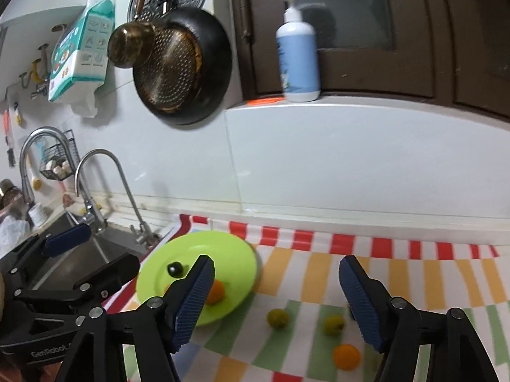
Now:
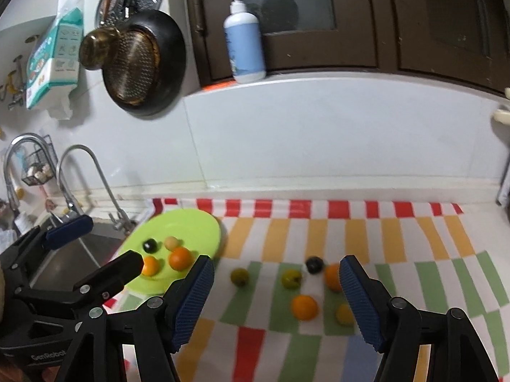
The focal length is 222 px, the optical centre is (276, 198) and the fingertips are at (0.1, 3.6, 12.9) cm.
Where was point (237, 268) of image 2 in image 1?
[274, 308]
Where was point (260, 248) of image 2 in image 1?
[299, 285]
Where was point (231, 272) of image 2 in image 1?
[267, 312]
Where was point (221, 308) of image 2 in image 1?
[255, 350]
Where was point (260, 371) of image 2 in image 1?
out of view
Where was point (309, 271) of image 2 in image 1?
[351, 316]
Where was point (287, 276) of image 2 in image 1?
[330, 322]
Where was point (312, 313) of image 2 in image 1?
[353, 362]
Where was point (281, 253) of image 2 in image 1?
[322, 293]
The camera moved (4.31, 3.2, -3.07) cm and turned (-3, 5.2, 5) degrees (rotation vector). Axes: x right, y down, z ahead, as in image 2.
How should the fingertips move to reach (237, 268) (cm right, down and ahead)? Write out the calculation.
Match in image 1: (274, 308)
Lens distortion: too large to triangulate
Estimated depth ~ 30.0 cm
Right of the camera ~ -5.5 cm
Down from the camera ~ 10.0 cm
Offset = (right, down, depth) - fingertips = (-5.5, 10.0, 30.0) - (0.1, 3.6, 12.9) = (-5.6, 6.4, 17.1) cm
Between the fingers? no
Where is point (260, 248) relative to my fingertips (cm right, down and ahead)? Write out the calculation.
Match in image 1: (299, 285)
Lens distortion: too large to triangulate
Estimated depth ~ 36.1 cm
Right of the camera ~ -2.6 cm
Down from the camera ~ 8.3 cm
Offset = (right, down, depth) - fingertips = (-2.6, 8.3, 36.1) - (0.1, 3.6, 12.9) = (-2.7, 4.7, 23.2) cm
Between the fingers? no
